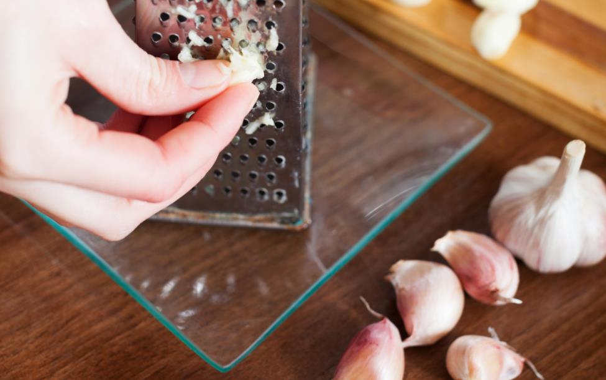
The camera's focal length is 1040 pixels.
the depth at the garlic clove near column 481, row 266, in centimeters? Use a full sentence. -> The camera is separated from the garlic clove near column 481, row 266 by 32.8 centimeters.
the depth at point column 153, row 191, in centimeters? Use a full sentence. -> The camera is separated from point column 153, row 191 by 28.1 centimeters.
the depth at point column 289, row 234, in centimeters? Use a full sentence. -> The camera is separated from point column 289, row 234 by 35.0 centimeters.
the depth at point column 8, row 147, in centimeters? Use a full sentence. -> The camera is separated from point column 8, row 147 by 26.5 centimeters.
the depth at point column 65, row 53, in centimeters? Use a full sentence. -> The camera is separated from point column 65, row 53 by 26.8 centimeters.
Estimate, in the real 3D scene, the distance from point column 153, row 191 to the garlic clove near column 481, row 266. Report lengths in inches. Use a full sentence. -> The real-world distance between point column 153, row 191 and the garlic clove near column 481, row 266 is approximately 4.4 inches.
